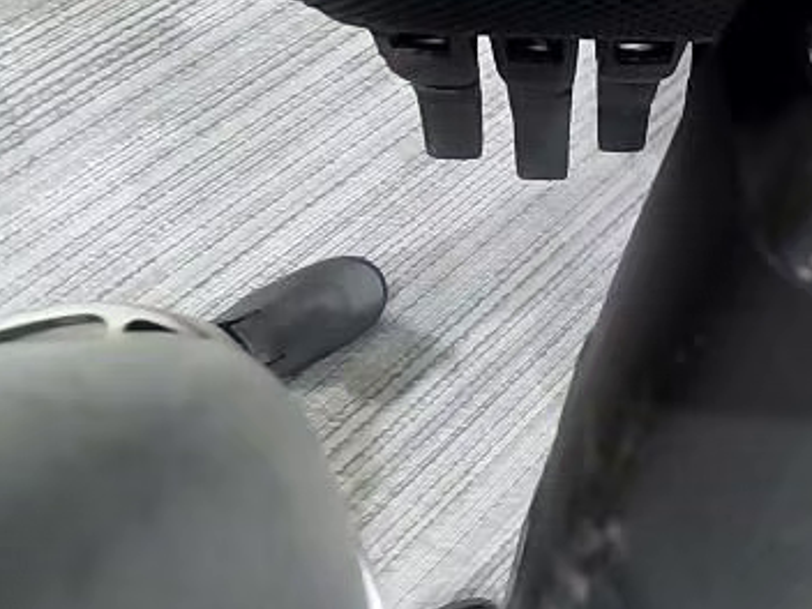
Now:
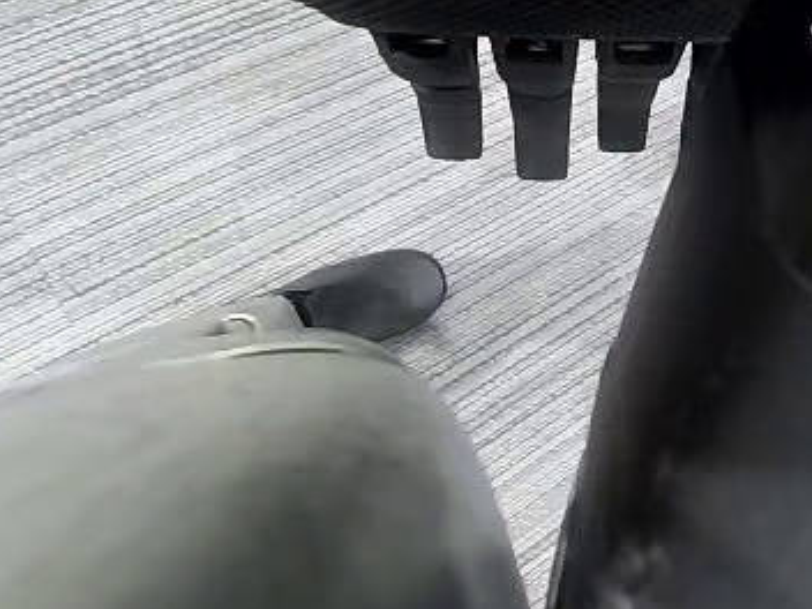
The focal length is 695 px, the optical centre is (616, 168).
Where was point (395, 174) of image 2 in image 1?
[308, 179]
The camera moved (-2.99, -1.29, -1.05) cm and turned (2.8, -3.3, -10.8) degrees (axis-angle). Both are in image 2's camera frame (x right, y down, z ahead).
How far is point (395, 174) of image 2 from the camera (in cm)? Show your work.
Same point in image 1: (308, 179)
Lens distortion: small
With the camera's turn undone = (308, 179) rotated by (-2.8, 3.3, 10.8) degrees = (355, 159)
Shift in x = 355 − 395 = -40 px
Pixels from centre = 355 − 616 = -261 px
Depth = (focal length × move right − pixels from centre × move ahead) / shift = (695 × (-2.99) − (-261) × (-1.05)) / (-40) = (-2078.05 − 274.05) / (-40) = -2352.1 / (-40) = 58.8 cm
